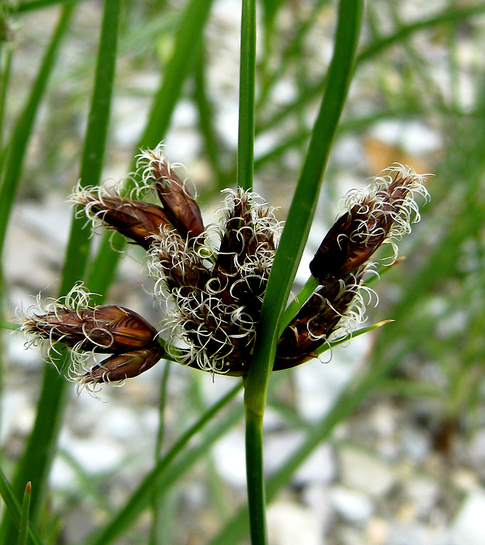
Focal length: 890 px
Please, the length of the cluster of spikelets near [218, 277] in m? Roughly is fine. about 0.04 m
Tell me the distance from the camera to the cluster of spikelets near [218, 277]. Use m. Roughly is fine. about 0.09 m
